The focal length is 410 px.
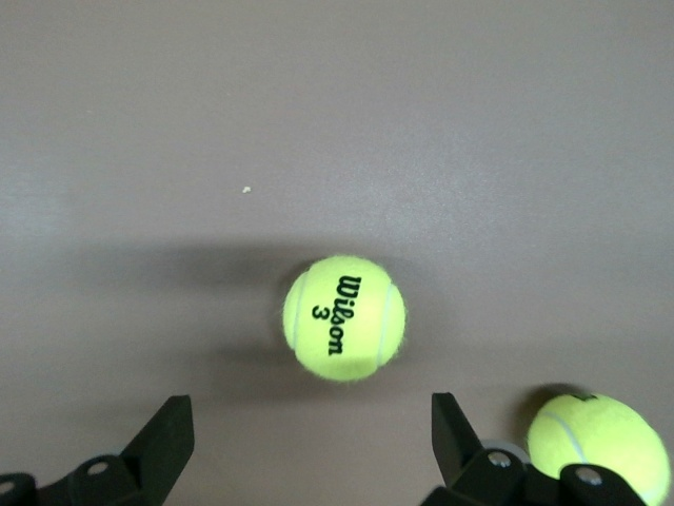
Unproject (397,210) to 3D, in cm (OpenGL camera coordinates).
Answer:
(3.7, 2.8, -26.1)

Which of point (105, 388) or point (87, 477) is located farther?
point (105, 388)

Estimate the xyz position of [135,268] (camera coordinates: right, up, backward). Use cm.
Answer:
(-13.2, -0.9, -26.3)

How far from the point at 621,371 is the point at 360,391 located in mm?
173

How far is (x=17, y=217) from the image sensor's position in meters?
0.261

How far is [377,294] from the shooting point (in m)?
0.224

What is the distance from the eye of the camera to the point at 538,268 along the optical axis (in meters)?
0.263

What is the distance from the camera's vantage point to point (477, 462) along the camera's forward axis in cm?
10.5

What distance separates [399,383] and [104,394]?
195 mm

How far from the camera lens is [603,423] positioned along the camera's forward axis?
226mm

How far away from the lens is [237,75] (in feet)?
0.841

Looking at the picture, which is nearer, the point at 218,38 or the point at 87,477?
the point at 87,477

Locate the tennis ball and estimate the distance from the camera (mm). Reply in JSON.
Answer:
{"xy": [343, 317], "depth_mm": 217}

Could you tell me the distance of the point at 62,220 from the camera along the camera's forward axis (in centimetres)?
26.1

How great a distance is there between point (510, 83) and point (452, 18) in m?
0.055

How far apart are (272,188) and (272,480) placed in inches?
7.59

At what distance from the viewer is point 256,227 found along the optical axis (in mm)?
262
